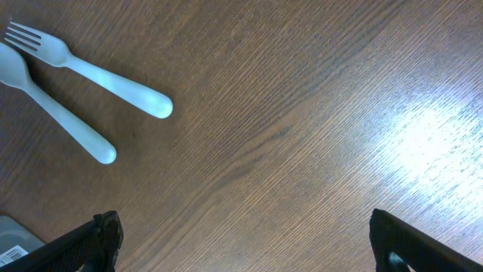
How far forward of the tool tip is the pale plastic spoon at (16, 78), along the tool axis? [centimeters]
15.7
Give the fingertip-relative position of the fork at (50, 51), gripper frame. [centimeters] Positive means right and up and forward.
-17.5, 4.8, 16.2
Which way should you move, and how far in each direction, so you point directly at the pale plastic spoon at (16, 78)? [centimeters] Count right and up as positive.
-21.2, 2.4
